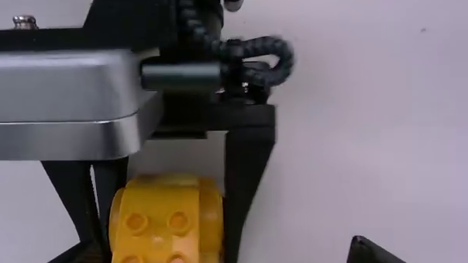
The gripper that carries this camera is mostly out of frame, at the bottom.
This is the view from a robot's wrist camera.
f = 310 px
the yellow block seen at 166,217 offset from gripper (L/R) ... 2.3 centimeters to the left
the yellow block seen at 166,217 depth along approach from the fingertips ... 2.5 centimeters
